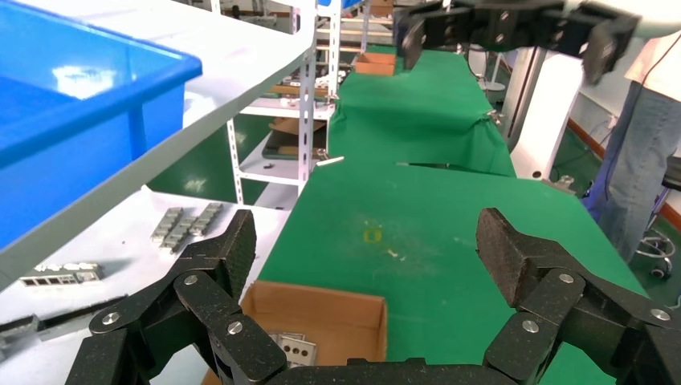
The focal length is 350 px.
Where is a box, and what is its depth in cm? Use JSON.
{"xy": [374, 63], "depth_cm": 165.7}
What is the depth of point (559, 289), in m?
0.099
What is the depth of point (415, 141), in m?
1.374
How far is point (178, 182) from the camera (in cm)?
215.0
